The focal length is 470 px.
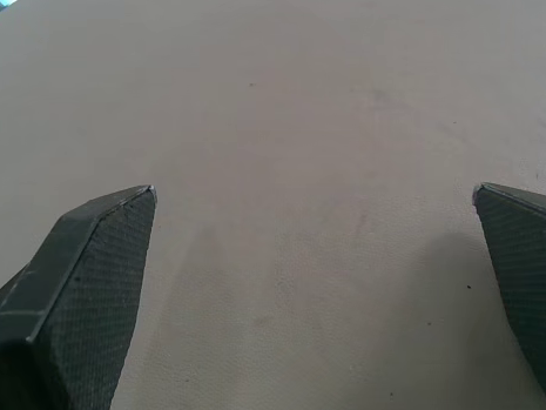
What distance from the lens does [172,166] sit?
0.461 ft

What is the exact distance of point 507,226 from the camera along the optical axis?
8.7 centimetres

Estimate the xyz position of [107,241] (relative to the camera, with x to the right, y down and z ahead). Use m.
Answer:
(-0.027, 0.006, 0.077)

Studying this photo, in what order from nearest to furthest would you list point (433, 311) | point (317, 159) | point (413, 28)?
point (433, 311) → point (317, 159) → point (413, 28)

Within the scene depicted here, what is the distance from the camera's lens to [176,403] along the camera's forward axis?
3.73 inches

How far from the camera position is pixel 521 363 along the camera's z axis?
3.42 inches

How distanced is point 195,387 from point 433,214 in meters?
0.07

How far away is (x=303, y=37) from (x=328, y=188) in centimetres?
7.8

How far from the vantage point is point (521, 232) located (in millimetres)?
82

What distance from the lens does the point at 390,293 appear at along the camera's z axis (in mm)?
101

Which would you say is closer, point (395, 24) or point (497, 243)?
point (497, 243)

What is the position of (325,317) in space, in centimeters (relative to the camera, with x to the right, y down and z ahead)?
(1.1, 2.4, 10.1)

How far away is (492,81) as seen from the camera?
0.14 metres

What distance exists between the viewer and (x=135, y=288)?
9.3 centimetres

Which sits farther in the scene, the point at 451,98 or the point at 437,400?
the point at 451,98

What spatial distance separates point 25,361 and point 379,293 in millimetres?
70

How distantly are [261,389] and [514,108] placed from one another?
101 mm

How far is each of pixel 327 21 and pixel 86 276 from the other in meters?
0.14

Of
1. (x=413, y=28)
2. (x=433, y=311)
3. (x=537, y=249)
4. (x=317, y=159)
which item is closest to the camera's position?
(x=537, y=249)

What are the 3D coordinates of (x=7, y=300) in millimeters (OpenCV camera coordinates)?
(-35, 12, 61)

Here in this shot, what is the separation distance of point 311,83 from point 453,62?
1.80 inches

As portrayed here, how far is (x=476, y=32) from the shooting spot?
15.3cm

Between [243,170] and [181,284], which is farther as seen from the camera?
[243,170]
